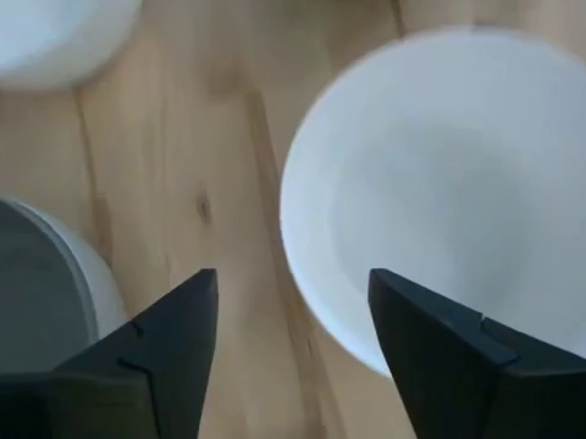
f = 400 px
(1) Has the spot at pixel (78,277) got more than 10 centimetres of space between it and the camera?
Solution: Yes.
(2) How far into the scene is the spot at pixel (110,33), counting from the camera, in centimeters? Roughly is fine.
Solution: Somewhere near 23 centimetres.
(3) From the camera's point of view, is the spot at pixel (518,303) or the spot at pixel (159,334) farther away?
Solution: It would be the spot at pixel (518,303).
(4) Range to the spot at pixel (403,83), in centimeters? Roughly is fine.
Solution: Somewhere near 21 centimetres.
